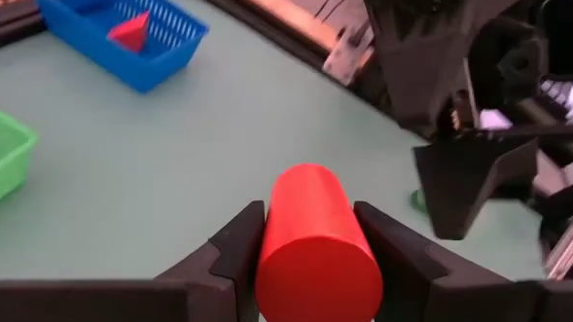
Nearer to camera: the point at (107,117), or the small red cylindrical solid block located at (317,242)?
The small red cylindrical solid block located at (317,242).

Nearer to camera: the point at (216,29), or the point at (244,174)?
The point at (244,174).

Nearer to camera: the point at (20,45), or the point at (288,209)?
The point at (288,209).

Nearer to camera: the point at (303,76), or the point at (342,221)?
The point at (342,221).

